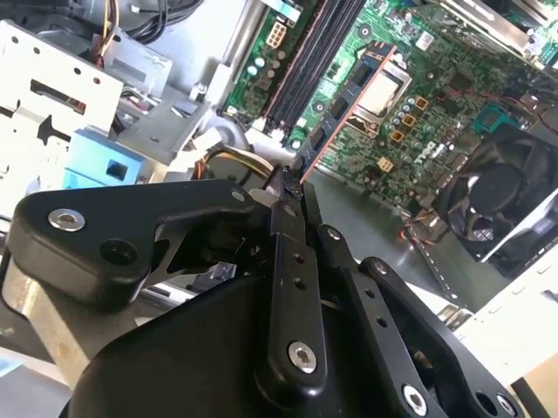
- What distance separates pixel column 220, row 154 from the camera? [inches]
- Around 14.0 in.
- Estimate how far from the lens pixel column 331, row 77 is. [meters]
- Around 0.321 m.
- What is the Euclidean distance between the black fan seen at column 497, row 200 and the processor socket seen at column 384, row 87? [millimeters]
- Around 140 mm.
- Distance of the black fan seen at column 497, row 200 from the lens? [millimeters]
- Around 263 mm.
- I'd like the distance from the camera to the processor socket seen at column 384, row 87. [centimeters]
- Around 32.0 cm.
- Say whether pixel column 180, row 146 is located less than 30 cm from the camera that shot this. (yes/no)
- Yes.
